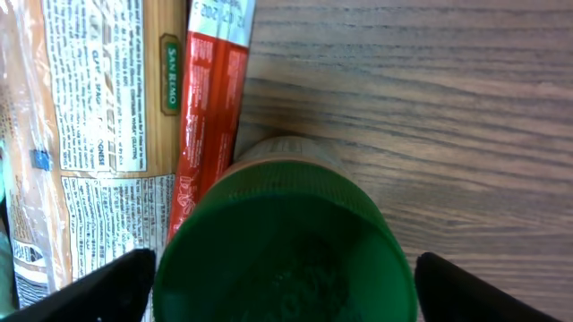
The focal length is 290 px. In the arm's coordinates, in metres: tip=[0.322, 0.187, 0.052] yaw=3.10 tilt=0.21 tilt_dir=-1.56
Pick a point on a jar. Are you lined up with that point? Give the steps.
Jar: at (282, 250)
Where the gripper would land: (283, 266)
Error right in the picture ≈ 0.000 m
Error up in the picture ≈ 0.019 m
Picture right, in the arm's axes = (cos(yaw), sin(yaw)) = (cos(3.10), sin(3.10)) = (-0.999, 0.042)
Picture up, in the arm's axes = (-sin(yaw), cos(yaw)) = (-0.042, -0.999)
Move = error right * picture right + error up * picture up = 0.000 * (-0.999, 0.042) + 0.019 * (-0.042, -0.999) = (-0.001, -0.019) m
Target = tip + move = (0.322, 0.187) + (-0.001, -0.019) = (0.321, 0.168) m
Length of the move = sqrt((-0.001)^2 + (-0.019)^2) = 0.019 m
Lined up (within 0.02 m)? 0.019 < 0.02, so yes
